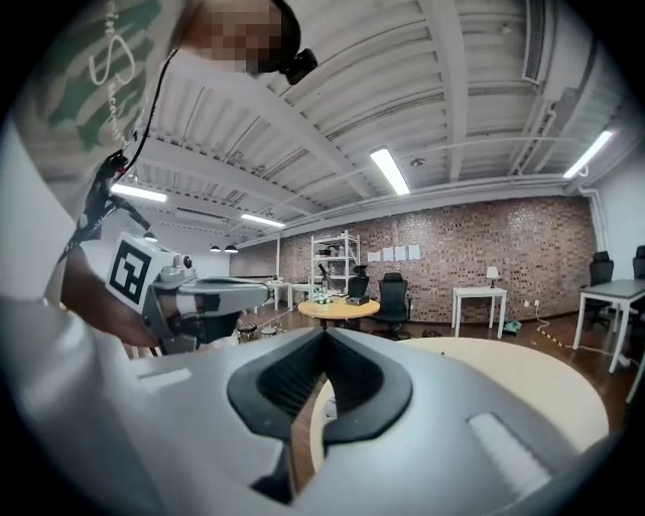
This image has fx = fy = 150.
Operator: How far away from the viewer does the spot at pixel (340, 172) sit?
Robot: About 219 centimeters.
Operator: does the spot at pixel (344, 257) exceed 400 centimeters in distance from the camera
Robot: No
Operator: Could you tell me how far apart the spot at pixel (340, 172) and the spot at pixel (397, 318) really are?
Robot: 237 centimeters
Operator: Okay, how far behind the spot at pixel (397, 318) does the spot at pixel (299, 273) sit?
Robot: The spot at pixel (299, 273) sits 260 centimeters further back.
